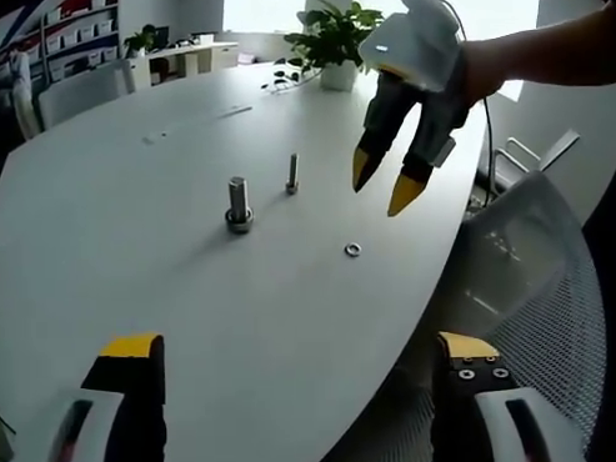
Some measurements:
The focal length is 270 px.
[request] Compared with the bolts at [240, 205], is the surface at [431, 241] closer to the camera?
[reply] no
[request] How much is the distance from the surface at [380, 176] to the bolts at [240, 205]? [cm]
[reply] Measured in 3D, the distance from the surface at [380, 176] to the bolts at [240, 205] is 25.9 centimeters.
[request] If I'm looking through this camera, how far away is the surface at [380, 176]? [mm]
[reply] In this image, the depth of the surface at [380, 176] is roughly 439 millimeters.
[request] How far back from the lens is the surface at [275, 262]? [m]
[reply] From the viewpoint of this photo, the surface at [275, 262] is 0.281 meters away.
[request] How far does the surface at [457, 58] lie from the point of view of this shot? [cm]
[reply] Along the camera's viewing axis, the surface at [457, 58] is 16.4 centimeters out.
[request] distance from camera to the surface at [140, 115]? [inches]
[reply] The camera is separated from the surface at [140, 115] by 23.3 inches.
